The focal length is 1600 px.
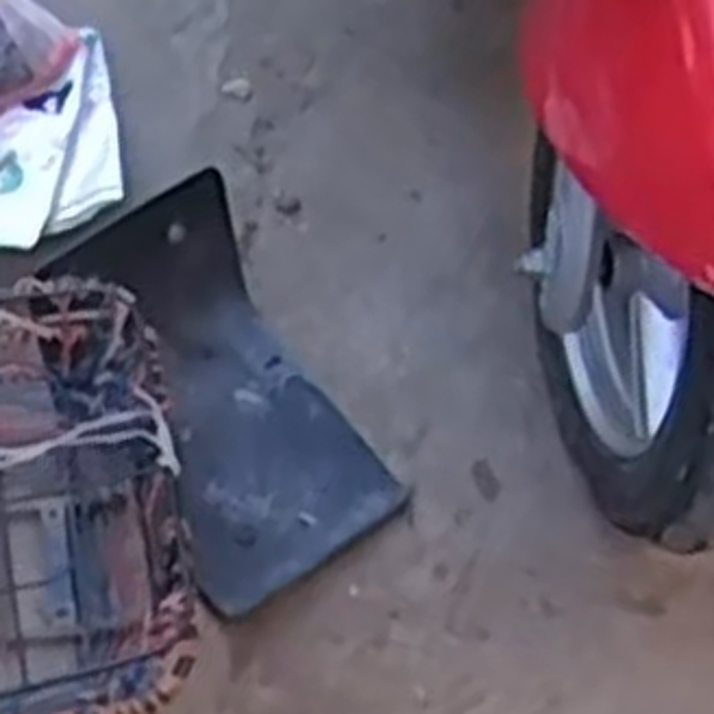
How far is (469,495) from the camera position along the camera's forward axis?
1196mm

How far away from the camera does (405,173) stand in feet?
4.316

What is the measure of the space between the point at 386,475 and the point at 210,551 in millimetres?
146

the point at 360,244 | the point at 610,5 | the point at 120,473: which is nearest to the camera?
the point at 610,5

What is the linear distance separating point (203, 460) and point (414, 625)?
19.1cm

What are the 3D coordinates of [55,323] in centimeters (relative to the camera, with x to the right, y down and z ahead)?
(-20.4, -2.2, 106.9)

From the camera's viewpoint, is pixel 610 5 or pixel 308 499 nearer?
pixel 610 5

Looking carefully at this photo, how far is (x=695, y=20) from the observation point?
88.3 cm

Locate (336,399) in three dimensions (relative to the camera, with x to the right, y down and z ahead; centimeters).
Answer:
(-1.6, 3.2, 121.1)

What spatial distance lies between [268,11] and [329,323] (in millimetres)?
283

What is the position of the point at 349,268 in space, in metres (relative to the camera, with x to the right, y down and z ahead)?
(-0.006, -0.071, 1.279)

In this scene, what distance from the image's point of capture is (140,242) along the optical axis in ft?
3.773

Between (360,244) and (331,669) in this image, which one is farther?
(360,244)

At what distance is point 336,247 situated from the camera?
1.284 meters

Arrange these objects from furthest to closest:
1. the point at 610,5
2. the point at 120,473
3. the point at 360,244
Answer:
the point at 360,244 → the point at 120,473 → the point at 610,5

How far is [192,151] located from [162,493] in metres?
0.368

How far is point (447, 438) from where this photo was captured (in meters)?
1.206

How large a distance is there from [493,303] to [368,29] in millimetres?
266

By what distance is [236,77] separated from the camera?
1.318m

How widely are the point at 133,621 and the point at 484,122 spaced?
533 mm

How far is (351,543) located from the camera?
1.156m

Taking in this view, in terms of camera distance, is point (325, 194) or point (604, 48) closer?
point (604, 48)

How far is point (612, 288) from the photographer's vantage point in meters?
1.092
